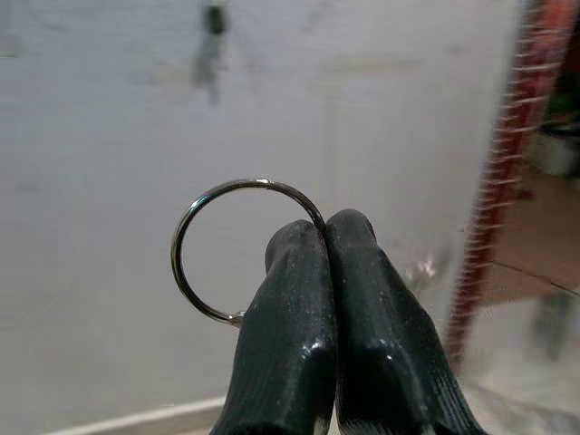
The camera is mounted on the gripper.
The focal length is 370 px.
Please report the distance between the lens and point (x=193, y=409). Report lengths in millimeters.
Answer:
Roughly 836mm from the viewpoint.
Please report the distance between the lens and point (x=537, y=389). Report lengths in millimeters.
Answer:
Roughly 889mm from the viewpoint.
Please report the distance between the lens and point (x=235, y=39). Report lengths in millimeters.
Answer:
Roughly 511mm from the viewpoint.
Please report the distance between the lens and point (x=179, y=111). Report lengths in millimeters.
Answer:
Roughly 542mm from the viewpoint.
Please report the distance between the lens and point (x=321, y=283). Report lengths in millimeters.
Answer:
Roughly 67mm from the viewpoint.
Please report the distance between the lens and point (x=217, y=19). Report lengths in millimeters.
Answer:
Roughly 496mm from the viewpoint.
